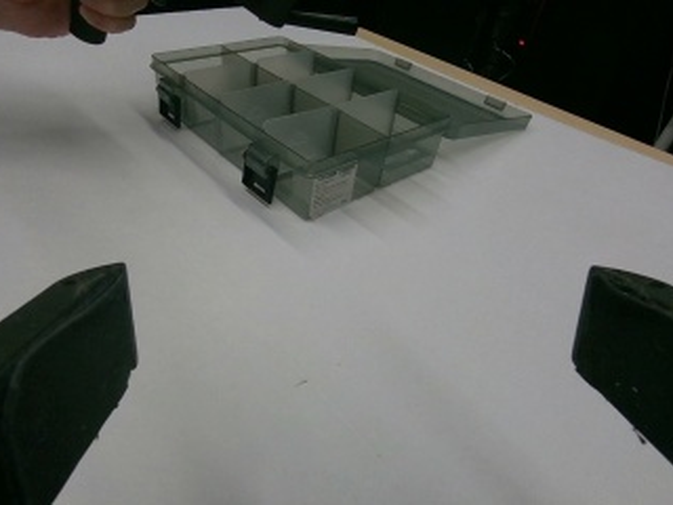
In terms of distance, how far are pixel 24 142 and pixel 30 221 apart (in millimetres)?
99

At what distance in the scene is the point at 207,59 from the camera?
34.9 centimetres

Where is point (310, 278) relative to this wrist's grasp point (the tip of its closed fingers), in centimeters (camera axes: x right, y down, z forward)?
(-1.7, 0.7, 12.6)

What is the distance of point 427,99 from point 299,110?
162mm

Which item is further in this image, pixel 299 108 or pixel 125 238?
pixel 299 108

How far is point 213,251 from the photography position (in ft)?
0.80

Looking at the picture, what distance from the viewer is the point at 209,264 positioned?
23.7 centimetres

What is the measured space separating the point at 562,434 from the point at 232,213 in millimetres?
200

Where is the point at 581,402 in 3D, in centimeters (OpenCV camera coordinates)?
(10.5, 6.5, 20.1)

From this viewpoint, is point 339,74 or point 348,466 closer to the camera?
point 348,466

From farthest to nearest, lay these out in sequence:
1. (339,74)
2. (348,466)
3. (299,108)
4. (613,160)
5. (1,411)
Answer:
(613,160) > (339,74) > (299,108) > (348,466) > (1,411)

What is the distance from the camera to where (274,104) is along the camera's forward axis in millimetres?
330

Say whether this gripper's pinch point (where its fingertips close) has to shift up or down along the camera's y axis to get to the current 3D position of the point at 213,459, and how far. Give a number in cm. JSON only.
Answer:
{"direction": "down", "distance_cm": 6.8}

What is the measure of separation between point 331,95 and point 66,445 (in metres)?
0.34

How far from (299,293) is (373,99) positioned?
0.17m

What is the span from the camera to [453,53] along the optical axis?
1792 mm

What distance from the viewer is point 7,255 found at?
222mm

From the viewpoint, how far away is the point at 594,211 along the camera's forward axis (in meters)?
0.33

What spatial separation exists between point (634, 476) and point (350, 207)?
19.2 cm

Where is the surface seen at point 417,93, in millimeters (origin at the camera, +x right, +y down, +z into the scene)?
(79, -156, 451)

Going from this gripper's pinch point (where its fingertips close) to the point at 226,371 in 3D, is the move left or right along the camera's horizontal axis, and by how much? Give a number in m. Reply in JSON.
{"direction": "left", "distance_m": 0.050}

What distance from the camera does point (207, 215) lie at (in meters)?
0.27

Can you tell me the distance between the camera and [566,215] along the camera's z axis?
1.038ft

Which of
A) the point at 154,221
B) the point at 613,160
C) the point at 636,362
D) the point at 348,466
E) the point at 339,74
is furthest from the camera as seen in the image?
the point at 613,160

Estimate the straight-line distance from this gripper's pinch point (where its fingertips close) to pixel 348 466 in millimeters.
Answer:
89

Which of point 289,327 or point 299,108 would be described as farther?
point 299,108

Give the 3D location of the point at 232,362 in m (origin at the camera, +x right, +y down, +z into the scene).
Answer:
(-0.045, 0.047, 0.193)
